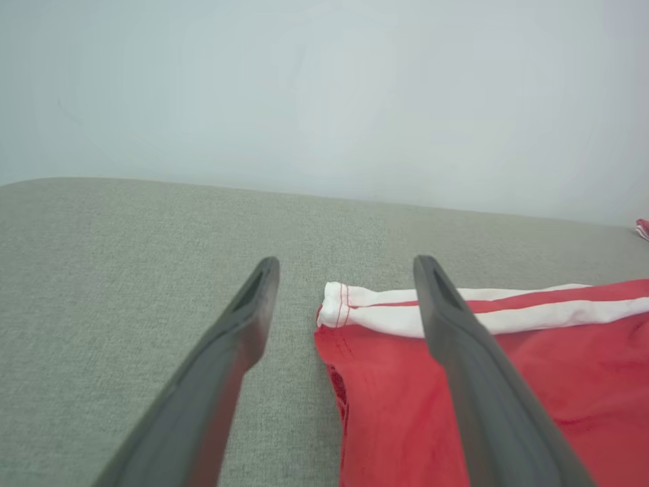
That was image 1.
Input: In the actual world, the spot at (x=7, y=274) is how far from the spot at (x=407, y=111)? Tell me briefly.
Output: Somewhere around 51.3 centimeters.
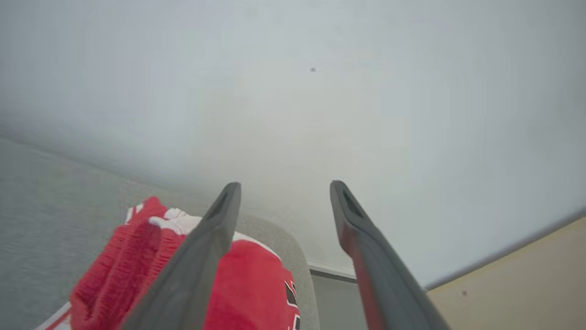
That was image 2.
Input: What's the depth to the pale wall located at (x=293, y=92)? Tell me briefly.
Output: Roughly 34.6 centimeters.
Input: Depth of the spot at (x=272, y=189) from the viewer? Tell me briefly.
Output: 46.3 centimeters.
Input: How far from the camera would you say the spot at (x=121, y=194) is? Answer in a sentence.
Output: The depth is 27.9 centimeters.
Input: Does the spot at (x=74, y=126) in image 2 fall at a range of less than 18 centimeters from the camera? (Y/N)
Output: N
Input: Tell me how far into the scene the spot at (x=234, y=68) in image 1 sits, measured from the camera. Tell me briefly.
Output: 47.1 centimeters from the camera.
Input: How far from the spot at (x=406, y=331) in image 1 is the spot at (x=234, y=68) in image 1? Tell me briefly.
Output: approx 43.8 centimeters
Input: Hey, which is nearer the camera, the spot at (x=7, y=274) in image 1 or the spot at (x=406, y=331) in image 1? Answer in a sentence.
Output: The nearer one is the spot at (x=406, y=331) in image 1.
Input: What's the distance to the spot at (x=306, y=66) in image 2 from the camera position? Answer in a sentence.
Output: I'd estimate 32.3 centimeters.
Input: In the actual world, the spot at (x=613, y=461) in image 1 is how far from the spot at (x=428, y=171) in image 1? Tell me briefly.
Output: roughly 48.9 centimeters
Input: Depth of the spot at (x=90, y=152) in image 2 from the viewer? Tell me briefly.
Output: Around 39.3 centimeters.
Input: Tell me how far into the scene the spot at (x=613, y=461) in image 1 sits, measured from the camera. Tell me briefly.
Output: Somewhere near 15.7 centimeters.
